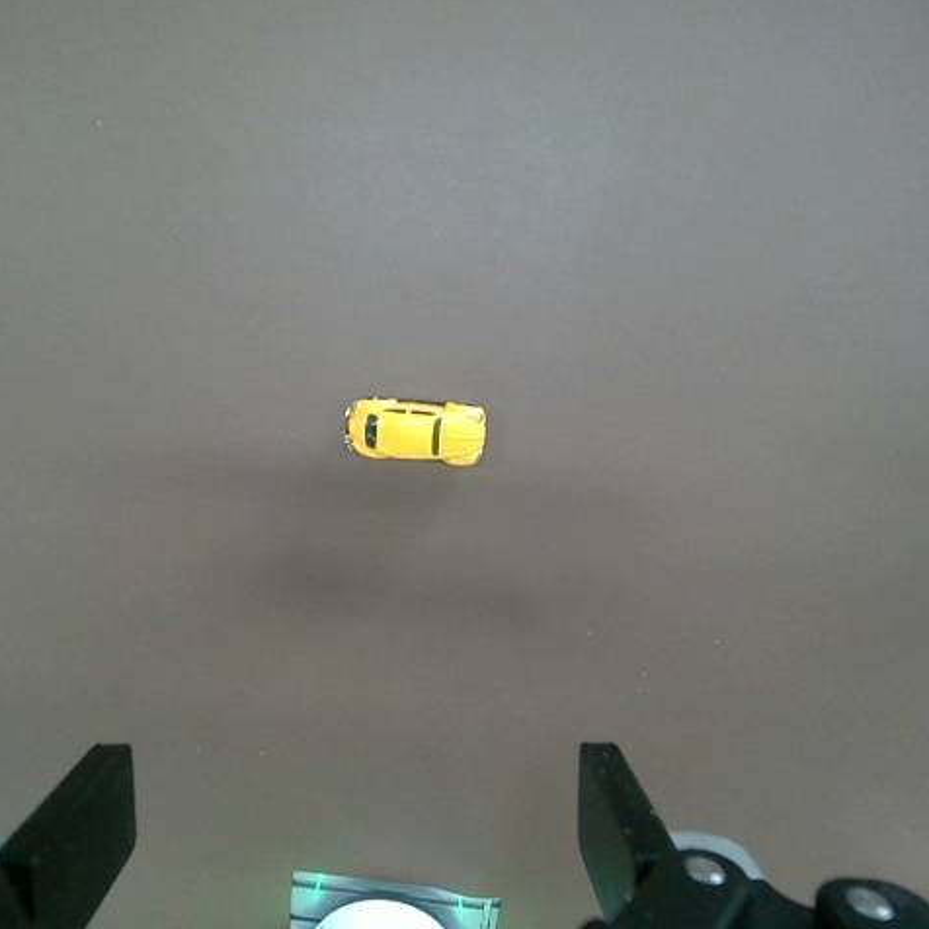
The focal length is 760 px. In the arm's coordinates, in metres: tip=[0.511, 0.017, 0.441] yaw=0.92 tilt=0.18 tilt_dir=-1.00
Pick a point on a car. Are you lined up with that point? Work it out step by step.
Car: at (416, 432)
Where the gripper would land: (426, 407)
Gap right in the picture ≈ -0.007 m
Gap up in the picture ≈ -0.017 m
Picture right, in the arm's axes = (cos(yaw), sin(yaw)) = (cos(0.92), sin(0.92)) = (0.606, 0.796)
Picture up, in the arm's axes = (-sin(yaw), cos(yaw)) = (-0.796, 0.606)
Move = gap right * picture right + gap up * picture up = -0.007 * (0.606, 0.796) + (-0.017) * (-0.796, 0.606) = (0.009, -0.016) m
Goal = tip + move = (0.511, 0.017) + (0.009, -0.016) = (0.520, 0.001) m
Distance to move = sqrt(0.009^2 + (-0.016)^2) = 0.018 m
Lined up (within 0.02 m)? 0.018 < 0.02, so yes
